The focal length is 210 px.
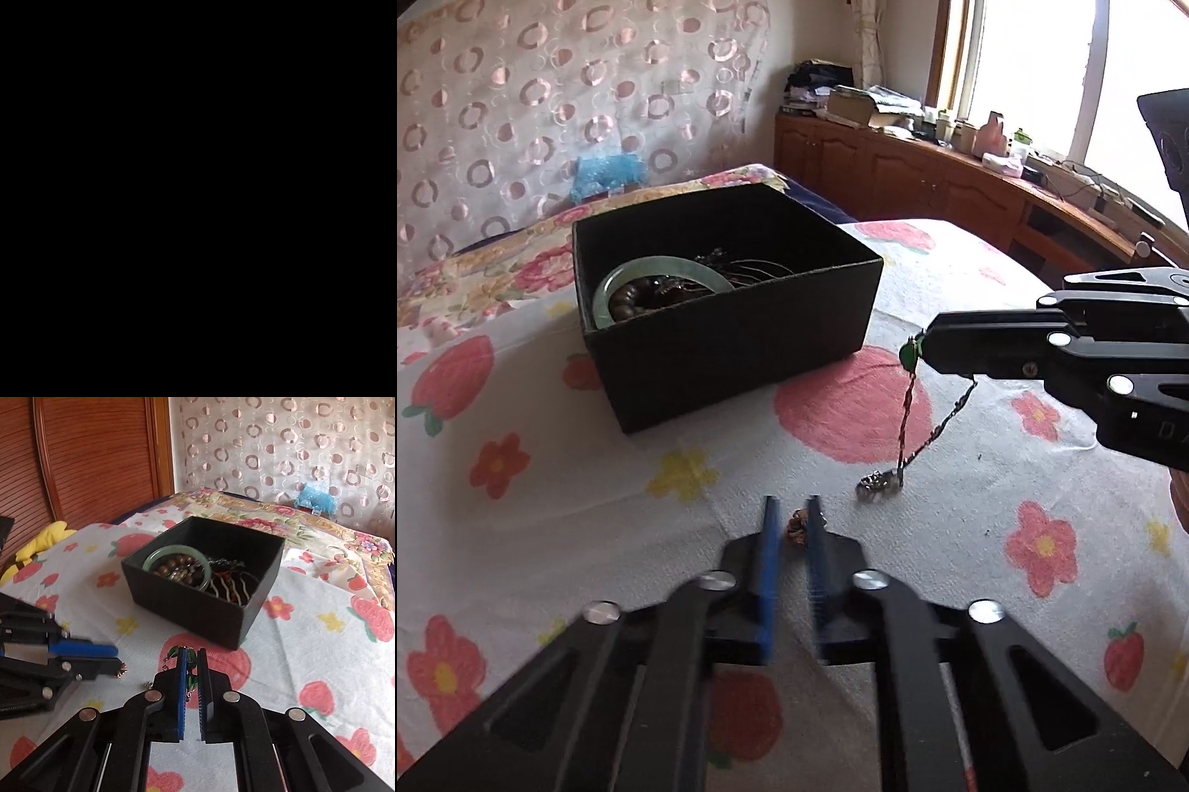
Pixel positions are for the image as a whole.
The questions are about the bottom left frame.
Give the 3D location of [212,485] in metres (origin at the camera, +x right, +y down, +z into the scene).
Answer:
(0.159, -1.146, 1.994)

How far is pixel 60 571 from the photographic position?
294 mm

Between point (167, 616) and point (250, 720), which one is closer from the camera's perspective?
point (250, 720)

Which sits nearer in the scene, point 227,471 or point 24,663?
point 24,663

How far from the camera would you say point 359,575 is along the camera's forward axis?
563 millimetres

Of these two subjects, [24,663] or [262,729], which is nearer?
[262,729]

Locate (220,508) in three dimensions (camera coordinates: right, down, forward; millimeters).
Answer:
(138, -515, 1183)

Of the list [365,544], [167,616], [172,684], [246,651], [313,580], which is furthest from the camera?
[365,544]

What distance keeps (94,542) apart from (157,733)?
38.0cm

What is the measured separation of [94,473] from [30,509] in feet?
1.197

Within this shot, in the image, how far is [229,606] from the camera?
146 mm

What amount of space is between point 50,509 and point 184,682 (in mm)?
999

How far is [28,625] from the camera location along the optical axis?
0.126 meters

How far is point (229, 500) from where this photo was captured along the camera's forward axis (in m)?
1.257

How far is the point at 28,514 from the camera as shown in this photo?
630 millimetres

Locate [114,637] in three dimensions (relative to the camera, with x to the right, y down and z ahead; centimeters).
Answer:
(-8.3, 4.3, 19.5)

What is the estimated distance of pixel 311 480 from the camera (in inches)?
58.57

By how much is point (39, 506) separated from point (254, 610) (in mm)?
964

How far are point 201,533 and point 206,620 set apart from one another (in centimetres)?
13.8

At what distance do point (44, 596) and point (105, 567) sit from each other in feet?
0.347

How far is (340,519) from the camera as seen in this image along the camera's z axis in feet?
4.880

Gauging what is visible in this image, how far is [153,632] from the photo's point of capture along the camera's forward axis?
7.84 inches

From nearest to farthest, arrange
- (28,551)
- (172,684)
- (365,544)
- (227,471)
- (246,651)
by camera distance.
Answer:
(172,684)
(246,651)
(28,551)
(365,544)
(227,471)
